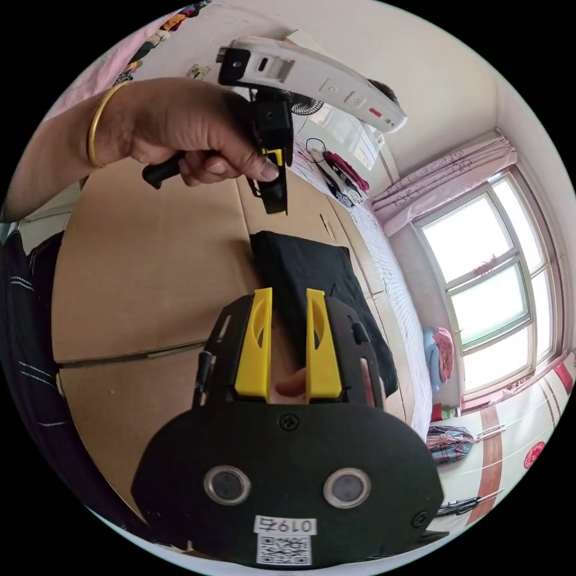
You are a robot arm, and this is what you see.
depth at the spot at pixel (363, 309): 36 cm
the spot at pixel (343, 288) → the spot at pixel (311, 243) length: 11 cm
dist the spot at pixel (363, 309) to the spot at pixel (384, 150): 176 cm
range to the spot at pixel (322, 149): 84 cm
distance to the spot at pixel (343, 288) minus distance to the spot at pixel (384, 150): -79 cm
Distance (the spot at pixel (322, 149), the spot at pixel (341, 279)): 100 cm
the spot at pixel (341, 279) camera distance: 36 cm
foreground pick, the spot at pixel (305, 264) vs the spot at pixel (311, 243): the spot at pixel (305, 264)
